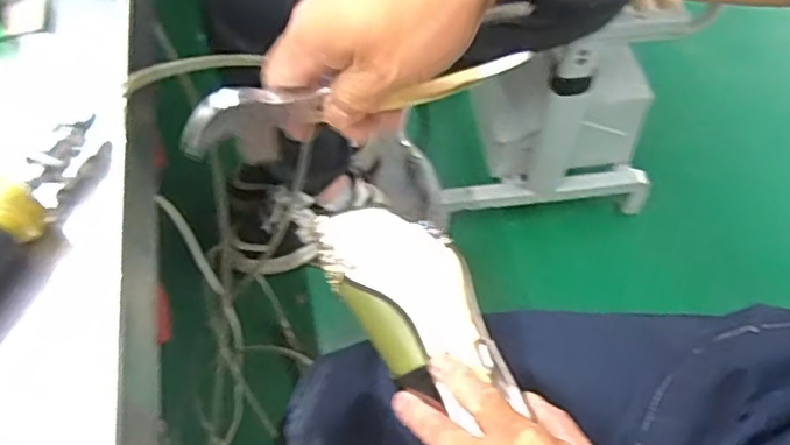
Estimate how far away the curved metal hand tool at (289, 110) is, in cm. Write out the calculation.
Opposite edges: (197, 103), (518, 66)
Physical span parallel to the image plane ≈ 18.1 cm
Span in the image = √((518 - 197)² + (103 - 66)²) = 323 px
Focal length ≈ 680 px
Distance = focal length · physical span / span in the image = 680 · 18.1 / 323 = 38.1 cm
